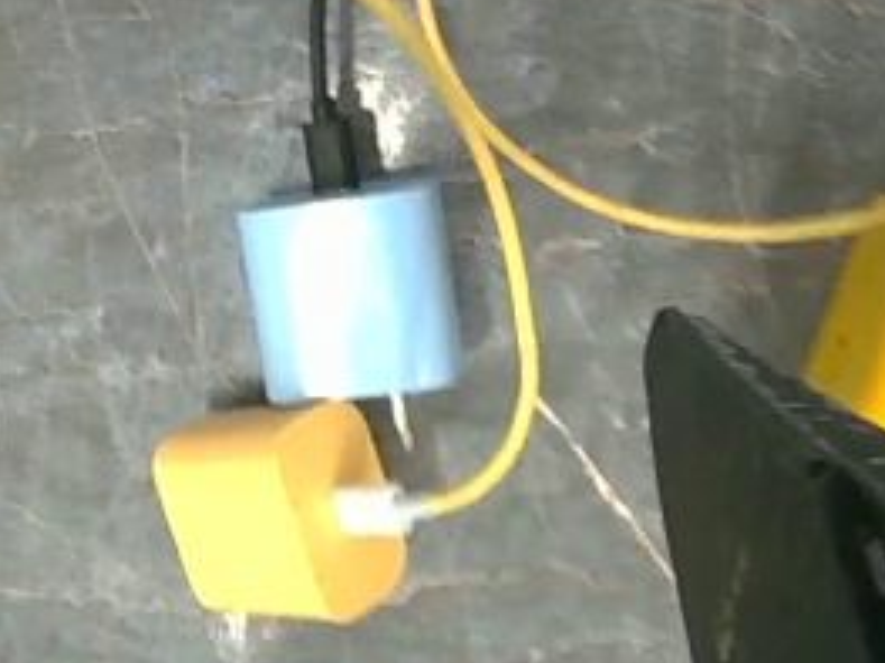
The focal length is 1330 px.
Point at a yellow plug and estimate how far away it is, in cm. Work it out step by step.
Position in the image: (250, 482)
Endpoints: (249, 413), (313, 618)
Span in the image = √((313 - 249)² + (618 - 413)²) = 215 px
Real span ≈ 4.4 cm
Distance = focal length × real span / span in the image = 1330 × 4.4 / 215 = 27.2 cm
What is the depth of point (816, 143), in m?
0.274
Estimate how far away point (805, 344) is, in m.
0.280
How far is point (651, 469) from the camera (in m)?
0.290
